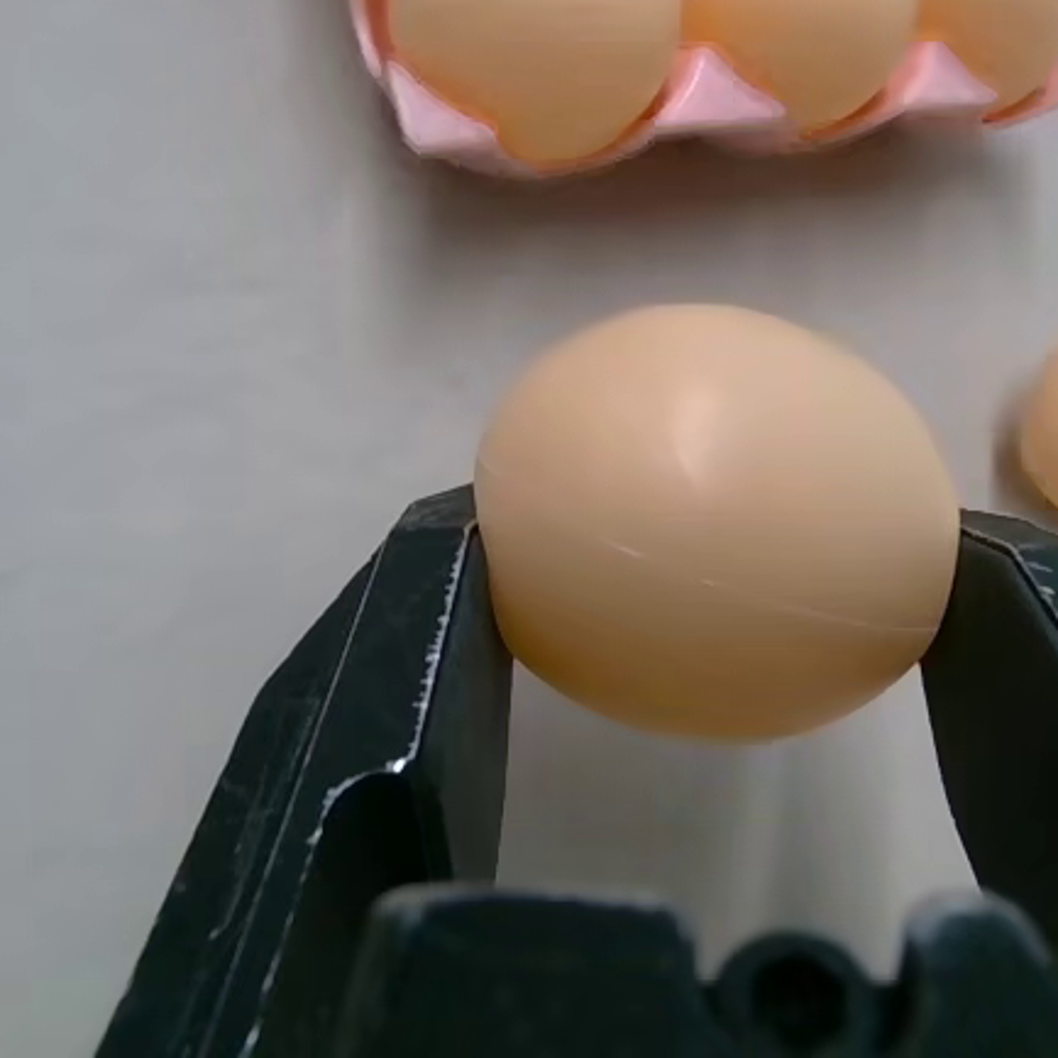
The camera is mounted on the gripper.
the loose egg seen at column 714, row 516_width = 4 centimetres.
